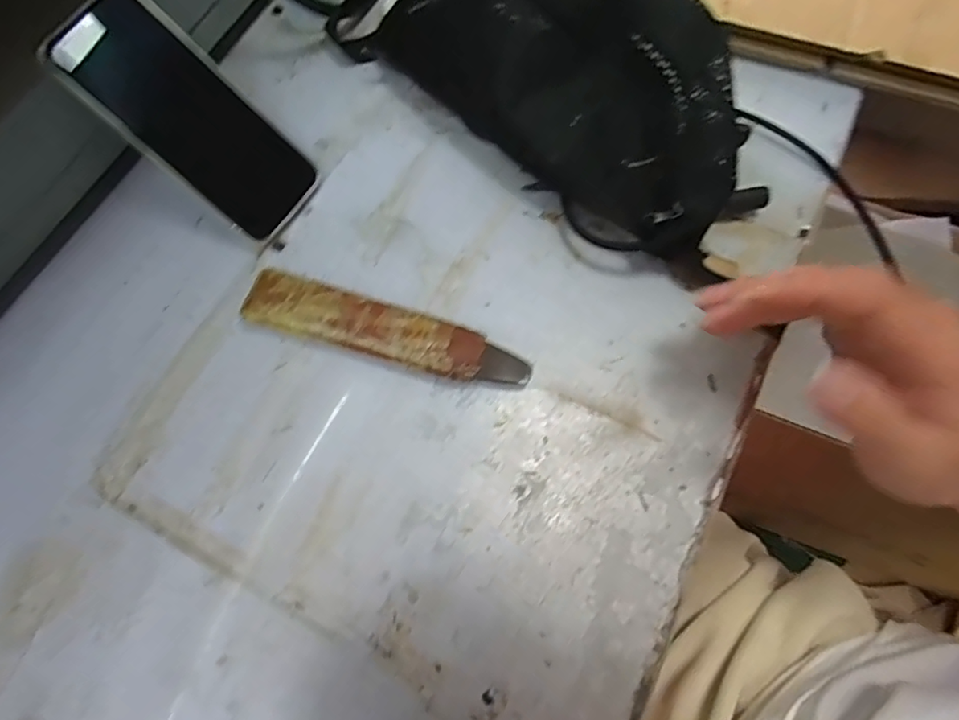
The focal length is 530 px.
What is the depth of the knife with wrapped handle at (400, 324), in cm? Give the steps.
Edges: (248, 291), (531, 372)
True size ≈ 18.9 cm
Size in pixels = √((531 − 248)² + (372 − 291)²) = 294 px
Distance from the camera = focal length × true size ÷ size in pixels = 530 × 18.9 ÷ 294 = 34.1 cm
